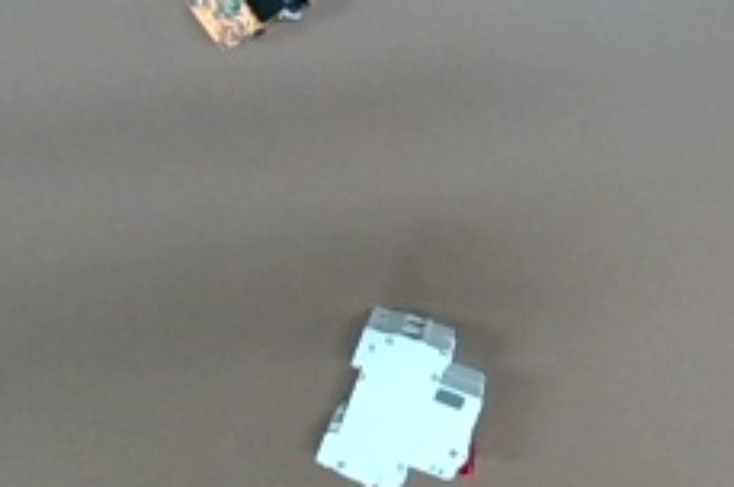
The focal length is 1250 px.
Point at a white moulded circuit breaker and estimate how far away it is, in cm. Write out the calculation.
Position in the image: (405, 402)
Edge pixels: (350, 385), (477, 432)
Apparent span = sqrt((477 - 350)**2 + (432 - 385)**2) = 135 px
True span ~ 6.4 cm
Distance from the camera = focal length * true span / apparent span = 1250 * 6.4 / 135 = 59.3 cm
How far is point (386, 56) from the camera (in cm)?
60.8
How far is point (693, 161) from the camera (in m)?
0.613
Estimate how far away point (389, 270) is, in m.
0.621
